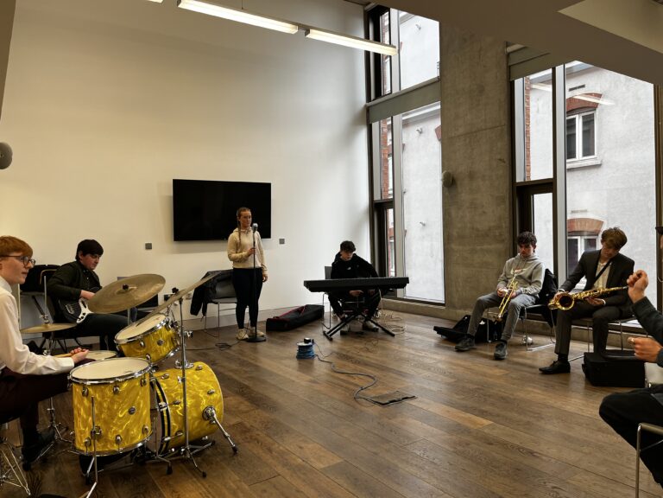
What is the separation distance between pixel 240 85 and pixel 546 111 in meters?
4.25

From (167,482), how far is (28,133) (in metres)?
4.96

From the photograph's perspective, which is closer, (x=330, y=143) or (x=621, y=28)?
(x=621, y=28)

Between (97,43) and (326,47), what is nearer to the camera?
(97,43)

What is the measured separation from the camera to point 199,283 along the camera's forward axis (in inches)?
112

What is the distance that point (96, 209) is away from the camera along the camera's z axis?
20.7ft

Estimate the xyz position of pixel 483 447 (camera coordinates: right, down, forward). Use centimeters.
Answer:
(90, 116, 294)

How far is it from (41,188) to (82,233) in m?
0.68

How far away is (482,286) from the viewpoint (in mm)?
6719

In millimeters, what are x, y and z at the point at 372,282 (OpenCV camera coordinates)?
(462, 374, 5645)

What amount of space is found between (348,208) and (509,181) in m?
2.98

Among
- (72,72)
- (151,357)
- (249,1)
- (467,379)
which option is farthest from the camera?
(249,1)

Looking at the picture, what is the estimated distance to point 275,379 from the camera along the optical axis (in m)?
4.48

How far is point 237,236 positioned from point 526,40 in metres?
3.98

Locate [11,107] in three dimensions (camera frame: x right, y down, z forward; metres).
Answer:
(-3.70, -1.63, 5.79)

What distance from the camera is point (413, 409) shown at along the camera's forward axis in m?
3.62

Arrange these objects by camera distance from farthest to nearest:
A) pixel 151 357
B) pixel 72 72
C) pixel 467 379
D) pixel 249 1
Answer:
pixel 249 1 → pixel 72 72 → pixel 467 379 → pixel 151 357

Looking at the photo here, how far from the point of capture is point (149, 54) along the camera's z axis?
22.0ft

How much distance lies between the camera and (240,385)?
433 centimetres

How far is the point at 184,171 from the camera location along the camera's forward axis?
22.8ft

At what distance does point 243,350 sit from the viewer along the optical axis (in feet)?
18.6

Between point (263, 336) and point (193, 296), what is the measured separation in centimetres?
131
